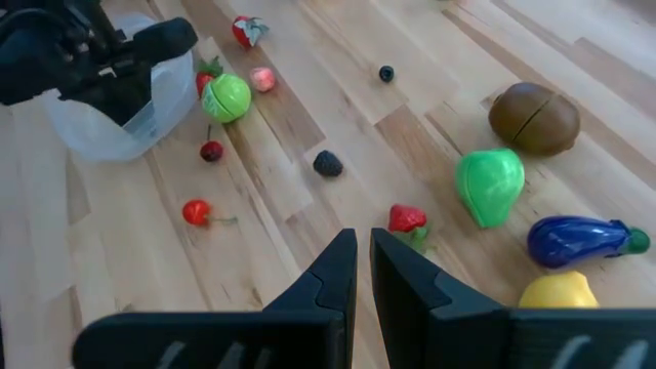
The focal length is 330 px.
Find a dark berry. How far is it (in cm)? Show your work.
Location: (327, 163)
Opposite edges: (315, 158), (341, 171)
Apparent span = sqrt((341 - 315)^2 + (171 - 158)^2) = 29 px
Physical span: about 2.8 cm
Depth = focal length * physical span / apparent span = 330 * 2.8 / 29 = 31.9 cm
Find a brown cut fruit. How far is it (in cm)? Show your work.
Location: (534, 118)
Opposite edges: (520, 151), (548, 88)
Apparent span = sqrt((548 - 520)^2 + (151 - 88)^2) = 69 px
Physical span: about 5.1 cm
Depth = focal length * physical span / apparent span = 330 * 5.1 / 69 = 24.4 cm
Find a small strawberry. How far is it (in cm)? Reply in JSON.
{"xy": [407, 218], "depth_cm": 26.2}
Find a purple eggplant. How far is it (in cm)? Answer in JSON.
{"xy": [579, 239], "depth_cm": 22.9}
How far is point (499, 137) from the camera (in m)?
0.293
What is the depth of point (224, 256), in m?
0.318
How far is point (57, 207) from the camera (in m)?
0.389
